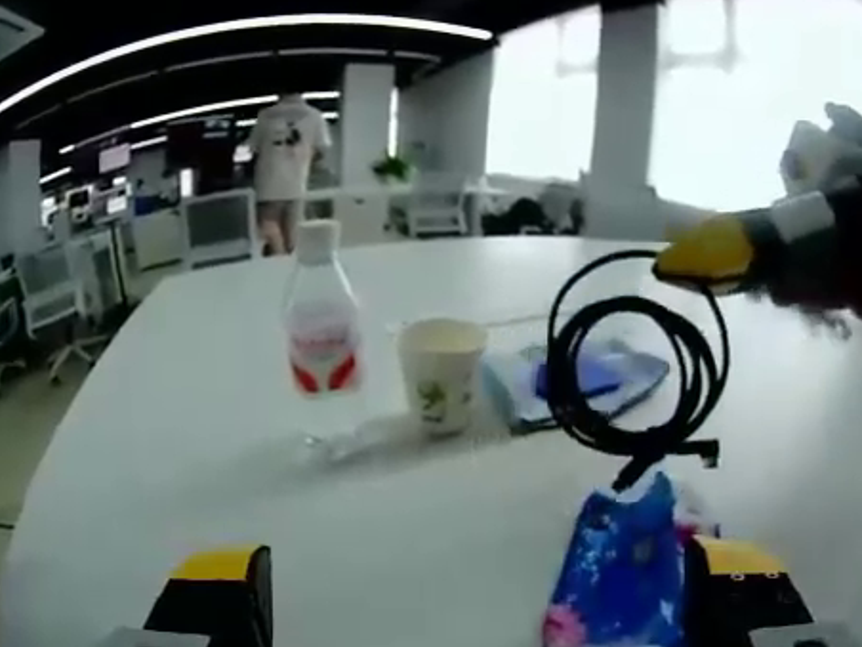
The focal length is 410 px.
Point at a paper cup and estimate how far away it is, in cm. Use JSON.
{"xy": [445, 411], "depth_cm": 32.4}
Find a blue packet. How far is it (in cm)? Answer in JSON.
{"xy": [613, 607], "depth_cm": 18.9}
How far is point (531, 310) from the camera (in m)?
0.621
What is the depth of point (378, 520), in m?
0.255
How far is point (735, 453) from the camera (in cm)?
32.5
